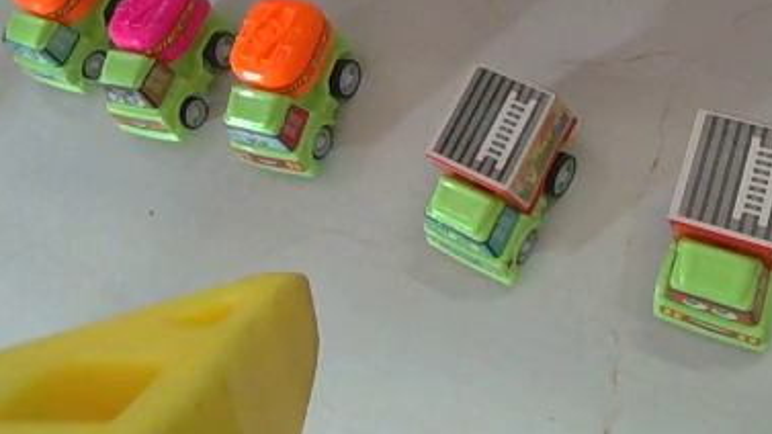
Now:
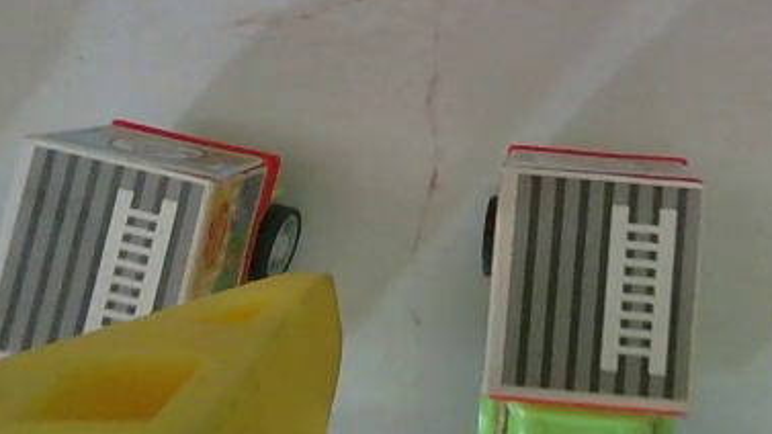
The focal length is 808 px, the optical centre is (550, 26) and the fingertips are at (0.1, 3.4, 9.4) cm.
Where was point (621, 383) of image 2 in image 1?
[741, 227]
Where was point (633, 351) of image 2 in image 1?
[751, 211]
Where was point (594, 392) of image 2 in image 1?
[726, 228]
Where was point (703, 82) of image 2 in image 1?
out of view
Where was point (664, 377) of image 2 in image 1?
[766, 227]
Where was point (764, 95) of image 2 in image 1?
out of view
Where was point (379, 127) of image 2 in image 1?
[630, 128]
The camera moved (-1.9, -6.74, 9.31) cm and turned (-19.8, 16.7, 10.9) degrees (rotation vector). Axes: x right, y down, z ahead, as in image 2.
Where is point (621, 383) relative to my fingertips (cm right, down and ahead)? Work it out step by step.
Match in image 1: (741, 227)
Lens distortion: small
Corrected for the turn = (741, 227) rotated by (19.8, -16.7, -10.9) degrees = (506, -74)
Parallax in y = -74 - 383 = -457 px
Pixels from centre = -74 - 26 = -100 px
Depth = (focal length · move down - pixels from centre · move ahead) / parallax = (808 · (-6.74) - (-100) · 9.31) / (-457) = (-5445.92 - (-931)) / (-457) = -4514.92 / (-457) = 9.9 cm
Right of the camera = (x - centre x) · depth / focal length = (621 - 550) · 9.9 / 808 = 0.9 cm
Down from the camera = (y - centre y) · depth / focal length = (383 - 26) · 9.9 / 808 = 4.4 cm
From the fingertips = (right, down, depth) - fingertips = (0.9, 4.4, 9.9) - (0.1, 3.4, 9.4) = (0.8, 1.0, 0.5) cm
Between the fingers? maybe
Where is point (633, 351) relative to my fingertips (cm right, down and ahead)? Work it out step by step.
Match in image 1: (751, 211)
Lens distortion: small
Corrected for the turn = (751, 211) rotated by (19.8, -16.7, -10.9) degrees = (513, -91)
Parallax in y = -91 - 351 = -442 px
Pixels from centre = -91 - 26 = -117 px
Depth = (focal length · move down - pixels from centre · move ahead) / parallax = (808 · (-6.74) - (-117) · 9.31) / (-442) = (-5445.92 - (-1089.27)) / (-442) = -4356.65 / (-442) = 9.9 cm
Right of the camera = (x - centre x) · depth / focal length = (633 - 550) · 9.9 / 808 = 1.0 cm
Down from the camera = (y - centre y) · depth / focal length = (351 - 26) · 9.9 / 808 = 4.0 cm
From the fingertips = (right, down, depth) - fingertips = (1.0, 4.0, 9.9) - (0.1, 3.4, 9.4) = (0.9, 0.6, 0.5) cm
Between the fingers? yes
